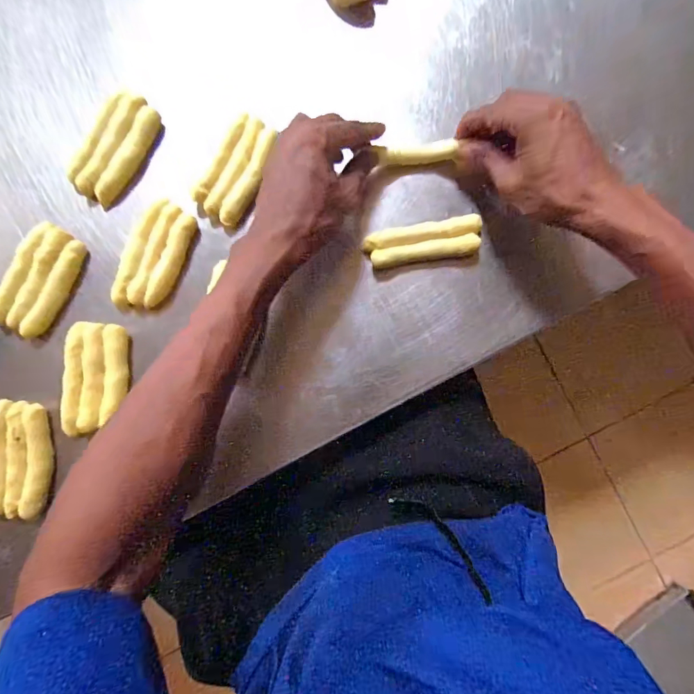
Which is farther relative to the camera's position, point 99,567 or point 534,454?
point 534,454

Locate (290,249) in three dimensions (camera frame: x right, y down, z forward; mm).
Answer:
(-41, -72, 314)

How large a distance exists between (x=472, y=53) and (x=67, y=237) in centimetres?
43.7

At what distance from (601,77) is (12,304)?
24.22 inches

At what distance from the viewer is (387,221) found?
410mm

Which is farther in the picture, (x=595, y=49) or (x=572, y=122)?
(x=595, y=49)

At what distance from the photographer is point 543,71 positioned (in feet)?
1.36

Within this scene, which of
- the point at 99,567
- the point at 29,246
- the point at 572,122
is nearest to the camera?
the point at 99,567

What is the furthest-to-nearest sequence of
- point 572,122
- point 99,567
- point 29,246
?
1. point 29,246
2. point 572,122
3. point 99,567

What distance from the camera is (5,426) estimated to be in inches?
15.29

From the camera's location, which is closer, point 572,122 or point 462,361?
point 572,122

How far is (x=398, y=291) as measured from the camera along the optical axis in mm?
404

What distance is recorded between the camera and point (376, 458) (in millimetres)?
440

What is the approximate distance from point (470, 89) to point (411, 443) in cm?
36.7

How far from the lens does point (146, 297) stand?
0.40m

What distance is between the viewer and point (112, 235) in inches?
16.29

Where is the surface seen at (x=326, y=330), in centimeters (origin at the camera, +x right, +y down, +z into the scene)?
(-1.9, -1.5, 39.9)

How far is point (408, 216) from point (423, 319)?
0.10m

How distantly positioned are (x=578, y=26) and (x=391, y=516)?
0.52 metres

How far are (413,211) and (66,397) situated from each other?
374mm

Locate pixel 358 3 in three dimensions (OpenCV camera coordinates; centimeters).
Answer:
(1.2, -33.1, 41.1)

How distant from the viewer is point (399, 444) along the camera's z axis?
450 mm

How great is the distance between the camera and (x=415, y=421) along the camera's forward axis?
1.500 ft
